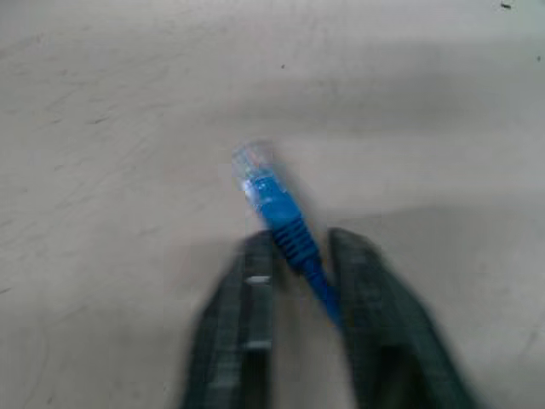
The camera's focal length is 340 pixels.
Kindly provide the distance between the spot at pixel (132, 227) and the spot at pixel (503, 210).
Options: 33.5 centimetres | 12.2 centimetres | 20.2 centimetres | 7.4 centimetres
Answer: 12.2 centimetres
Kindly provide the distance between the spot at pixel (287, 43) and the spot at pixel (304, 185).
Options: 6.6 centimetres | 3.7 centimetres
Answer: 6.6 centimetres
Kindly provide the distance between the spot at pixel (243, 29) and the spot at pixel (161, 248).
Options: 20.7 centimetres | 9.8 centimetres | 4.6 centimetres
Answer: 9.8 centimetres
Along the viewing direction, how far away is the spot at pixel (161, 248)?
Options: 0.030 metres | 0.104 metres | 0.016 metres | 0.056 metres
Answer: 0.104 metres
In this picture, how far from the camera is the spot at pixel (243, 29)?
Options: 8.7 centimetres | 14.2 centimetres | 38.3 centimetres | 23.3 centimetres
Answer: 14.2 centimetres
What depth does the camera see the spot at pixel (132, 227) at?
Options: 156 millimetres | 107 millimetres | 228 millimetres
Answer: 107 millimetres
